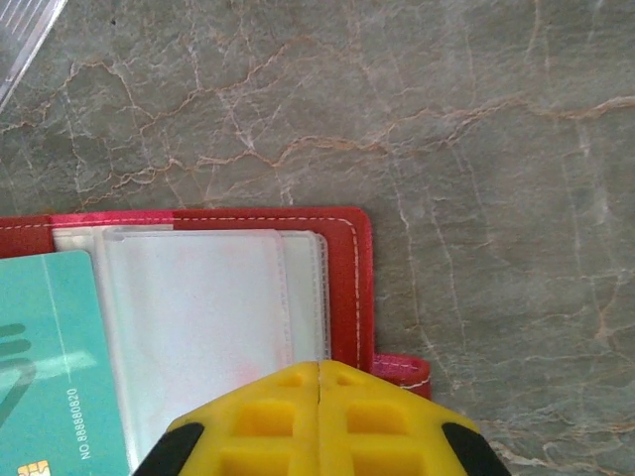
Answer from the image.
Q1. In standard pixel coordinates, does the teal card @ (61, 423) have a smaller x-coordinate than the wallet @ (324, 242)?
A1. yes

Q2. Counting the wallet @ (324, 242) and the teal card @ (61, 423), how many lie further right in the image than the teal card @ (61, 423): none or one?
A2. one

Q3. Looking from the bottom of the picture upward, is the wallet @ (324, 242) seen earlier than the teal card @ (61, 423)?
A3. no

